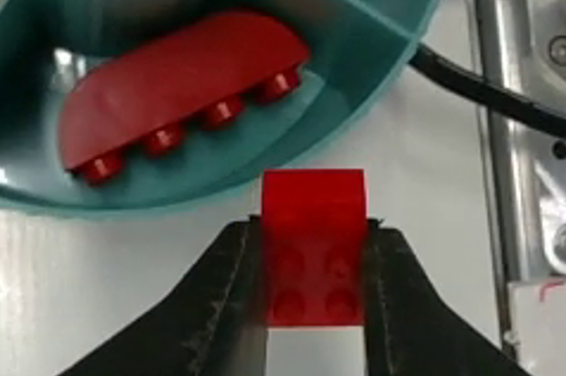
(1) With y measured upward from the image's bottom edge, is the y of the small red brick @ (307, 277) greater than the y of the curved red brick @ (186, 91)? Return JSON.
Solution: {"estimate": "no"}
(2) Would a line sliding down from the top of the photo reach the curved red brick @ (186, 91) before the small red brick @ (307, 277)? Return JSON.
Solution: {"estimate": "yes"}
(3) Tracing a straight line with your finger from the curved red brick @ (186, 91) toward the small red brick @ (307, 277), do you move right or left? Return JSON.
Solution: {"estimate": "right"}
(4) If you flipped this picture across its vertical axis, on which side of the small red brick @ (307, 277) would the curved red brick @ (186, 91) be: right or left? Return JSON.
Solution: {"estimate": "right"}
